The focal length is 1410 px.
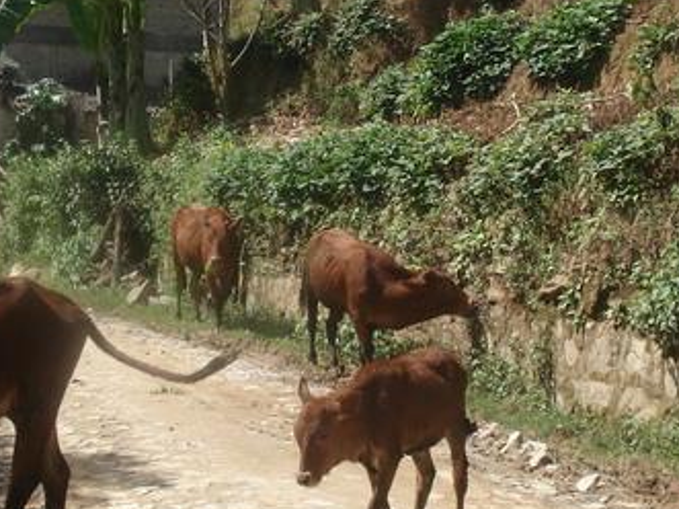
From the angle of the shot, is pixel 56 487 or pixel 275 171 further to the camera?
pixel 275 171

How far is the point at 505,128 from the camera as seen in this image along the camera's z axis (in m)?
17.0

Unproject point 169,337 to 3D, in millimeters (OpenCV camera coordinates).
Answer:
(-2048, 992, 17069)

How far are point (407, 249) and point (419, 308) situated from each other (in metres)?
2.17

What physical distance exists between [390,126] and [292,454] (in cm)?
780

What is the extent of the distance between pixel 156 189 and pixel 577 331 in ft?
35.0

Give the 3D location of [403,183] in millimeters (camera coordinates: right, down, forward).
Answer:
(726, -812, 16089)

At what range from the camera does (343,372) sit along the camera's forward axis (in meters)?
14.4

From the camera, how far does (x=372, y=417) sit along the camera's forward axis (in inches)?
310

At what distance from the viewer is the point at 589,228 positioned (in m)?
13.1

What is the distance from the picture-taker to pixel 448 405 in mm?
8328

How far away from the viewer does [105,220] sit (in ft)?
73.1

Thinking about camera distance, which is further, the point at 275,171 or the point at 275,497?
the point at 275,171

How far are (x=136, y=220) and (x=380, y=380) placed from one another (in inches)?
572

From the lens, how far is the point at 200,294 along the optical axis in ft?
58.9

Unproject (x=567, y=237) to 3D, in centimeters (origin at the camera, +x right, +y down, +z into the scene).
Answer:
(217, -17, 1345)

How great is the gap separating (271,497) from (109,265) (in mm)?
12341

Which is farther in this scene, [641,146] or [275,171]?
[275,171]

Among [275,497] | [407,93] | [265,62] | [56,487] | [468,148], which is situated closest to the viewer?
[56,487]

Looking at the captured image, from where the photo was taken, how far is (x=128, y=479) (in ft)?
34.2

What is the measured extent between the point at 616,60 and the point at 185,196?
6.85 m

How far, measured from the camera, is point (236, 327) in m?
17.2

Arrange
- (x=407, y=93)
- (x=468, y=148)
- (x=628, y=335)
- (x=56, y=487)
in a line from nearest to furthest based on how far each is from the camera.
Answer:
1. (x=56, y=487)
2. (x=628, y=335)
3. (x=468, y=148)
4. (x=407, y=93)
